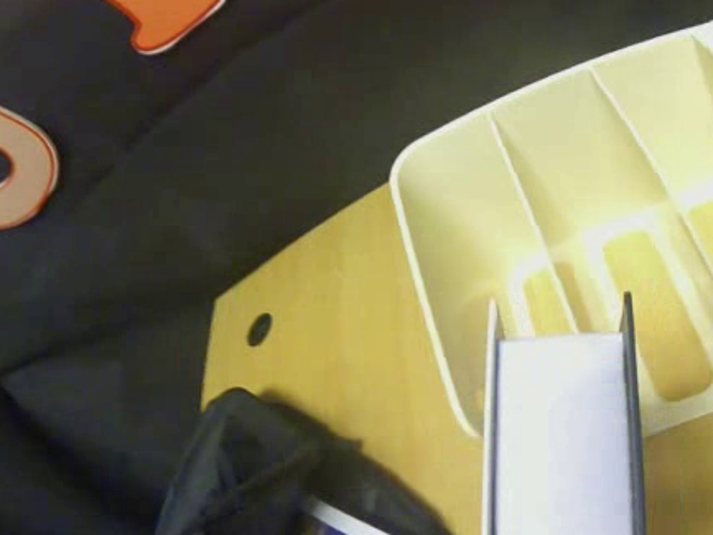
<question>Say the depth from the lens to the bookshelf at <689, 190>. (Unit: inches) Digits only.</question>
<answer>15.9</answer>
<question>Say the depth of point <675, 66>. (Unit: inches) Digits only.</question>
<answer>12.6</answer>
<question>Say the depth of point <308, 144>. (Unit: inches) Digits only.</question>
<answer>26.2</answer>
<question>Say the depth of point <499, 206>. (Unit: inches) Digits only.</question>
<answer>17.3</answer>
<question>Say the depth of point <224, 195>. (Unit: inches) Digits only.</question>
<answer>28.4</answer>
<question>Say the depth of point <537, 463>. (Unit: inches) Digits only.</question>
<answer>4.1</answer>
